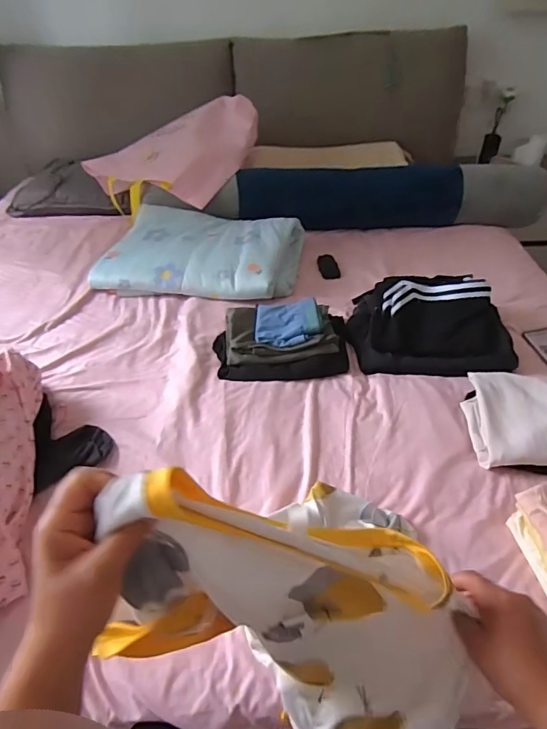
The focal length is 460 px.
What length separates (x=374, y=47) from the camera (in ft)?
5.856

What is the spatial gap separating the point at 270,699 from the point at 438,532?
32.3 cm

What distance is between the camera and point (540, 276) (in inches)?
46.30

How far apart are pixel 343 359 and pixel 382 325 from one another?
113 mm

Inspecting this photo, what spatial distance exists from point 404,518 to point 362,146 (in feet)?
5.233

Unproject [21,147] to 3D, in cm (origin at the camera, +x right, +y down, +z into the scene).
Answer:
(-107.8, -92.1, 205.7)

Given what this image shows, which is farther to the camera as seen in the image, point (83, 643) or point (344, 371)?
point (344, 371)

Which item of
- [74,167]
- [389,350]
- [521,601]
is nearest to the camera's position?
[521,601]

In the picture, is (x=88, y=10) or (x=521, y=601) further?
(x=88, y=10)

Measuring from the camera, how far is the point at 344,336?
1.074 metres

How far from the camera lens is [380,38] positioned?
177.8cm

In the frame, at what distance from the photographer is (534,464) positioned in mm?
735

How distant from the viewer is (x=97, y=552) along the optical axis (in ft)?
0.945

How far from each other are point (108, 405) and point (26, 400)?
0.497 ft

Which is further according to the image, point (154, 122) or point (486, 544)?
point (154, 122)

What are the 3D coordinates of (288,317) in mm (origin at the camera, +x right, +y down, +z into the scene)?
(33, -101, 1018)

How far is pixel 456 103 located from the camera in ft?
6.100

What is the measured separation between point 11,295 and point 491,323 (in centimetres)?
119.8

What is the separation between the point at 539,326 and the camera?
3.515 ft

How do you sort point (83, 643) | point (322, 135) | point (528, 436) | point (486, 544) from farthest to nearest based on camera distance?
1. point (322, 135)
2. point (528, 436)
3. point (486, 544)
4. point (83, 643)

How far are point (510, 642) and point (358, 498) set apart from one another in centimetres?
34.8

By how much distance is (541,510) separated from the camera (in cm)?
64.5

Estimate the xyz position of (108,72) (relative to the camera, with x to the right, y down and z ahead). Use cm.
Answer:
(-72.4, -128.0, 213.9)
